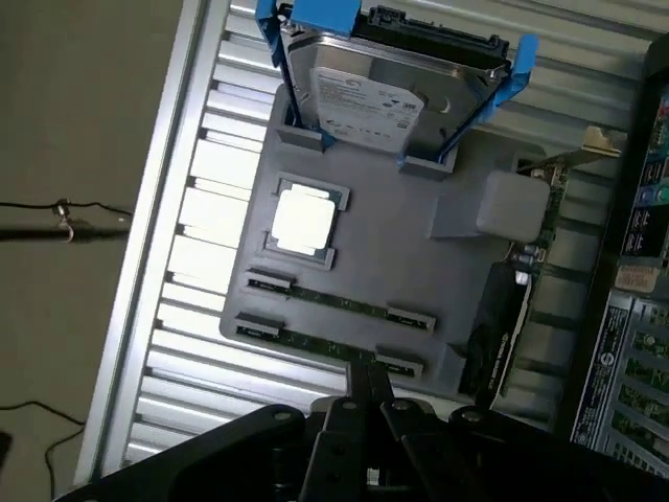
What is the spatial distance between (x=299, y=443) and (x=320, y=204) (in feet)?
0.740

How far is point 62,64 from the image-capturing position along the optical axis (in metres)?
1.171

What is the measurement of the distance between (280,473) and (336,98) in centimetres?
19.6

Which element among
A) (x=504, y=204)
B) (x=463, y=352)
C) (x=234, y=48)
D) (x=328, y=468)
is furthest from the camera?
(x=234, y=48)

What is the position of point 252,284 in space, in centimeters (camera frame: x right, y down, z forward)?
(-6.0, 2.1, 30.2)

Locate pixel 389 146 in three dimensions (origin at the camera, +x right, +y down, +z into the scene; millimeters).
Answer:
(40, -79, 297)

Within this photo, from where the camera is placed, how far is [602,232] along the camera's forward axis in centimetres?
32.2

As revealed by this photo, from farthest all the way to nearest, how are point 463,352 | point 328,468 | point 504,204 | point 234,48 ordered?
1. point 234,48
2. point 463,352
3. point 504,204
4. point 328,468

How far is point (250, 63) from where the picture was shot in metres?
0.327

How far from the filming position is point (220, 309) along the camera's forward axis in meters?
0.331

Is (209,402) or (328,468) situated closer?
(328,468)

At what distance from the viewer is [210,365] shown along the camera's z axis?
13.15 inches

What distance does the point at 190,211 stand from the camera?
1.081ft

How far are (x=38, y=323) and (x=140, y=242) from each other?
3.675 ft

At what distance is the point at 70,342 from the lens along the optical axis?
1171mm

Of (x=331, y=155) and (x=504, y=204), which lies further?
(x=331, y=155)

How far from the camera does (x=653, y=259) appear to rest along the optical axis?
10.95 inches

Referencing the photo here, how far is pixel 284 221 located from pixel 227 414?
165 millimetres

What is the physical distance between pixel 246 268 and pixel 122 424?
166 mm

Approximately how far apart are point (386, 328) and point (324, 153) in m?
0.146

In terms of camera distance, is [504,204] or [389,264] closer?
[504,204]

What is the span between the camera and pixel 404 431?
0.313 ft

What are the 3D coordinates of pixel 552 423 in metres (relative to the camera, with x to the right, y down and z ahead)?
(0.173, 0.133, 0.323)
